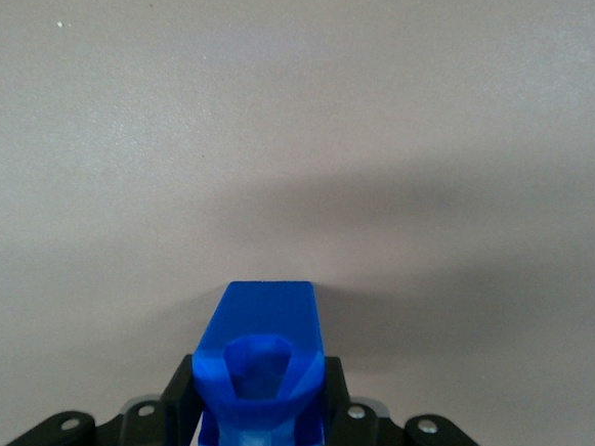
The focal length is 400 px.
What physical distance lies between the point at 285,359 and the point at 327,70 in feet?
0.447

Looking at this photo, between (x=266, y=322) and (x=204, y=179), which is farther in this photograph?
(x=204, y=179)

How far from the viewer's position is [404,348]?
0.713 feet

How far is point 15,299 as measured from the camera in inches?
8.38

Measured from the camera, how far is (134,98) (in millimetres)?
196

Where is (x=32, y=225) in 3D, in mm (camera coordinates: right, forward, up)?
(-141, 206, -1)

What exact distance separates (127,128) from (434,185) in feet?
0.521

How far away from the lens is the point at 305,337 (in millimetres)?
146

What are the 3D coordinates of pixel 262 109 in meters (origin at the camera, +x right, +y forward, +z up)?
(-0.017, 0.197, 0.056)

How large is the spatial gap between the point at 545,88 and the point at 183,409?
214 millimetres

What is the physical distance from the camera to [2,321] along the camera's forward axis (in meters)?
0.215

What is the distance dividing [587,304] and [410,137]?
0.134 m

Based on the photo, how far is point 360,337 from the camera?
0.710 feet

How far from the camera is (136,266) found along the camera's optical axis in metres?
0.210

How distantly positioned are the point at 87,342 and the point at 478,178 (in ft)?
0.752

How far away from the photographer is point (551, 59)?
0.635ft

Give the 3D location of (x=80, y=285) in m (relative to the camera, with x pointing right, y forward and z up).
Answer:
(-0.118, 0.212, -0.034)

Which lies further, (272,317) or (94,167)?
(94,167)

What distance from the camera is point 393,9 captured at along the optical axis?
0.623ft

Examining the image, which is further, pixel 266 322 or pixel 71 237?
pixel 71 237

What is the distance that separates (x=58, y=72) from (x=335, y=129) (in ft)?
0.460
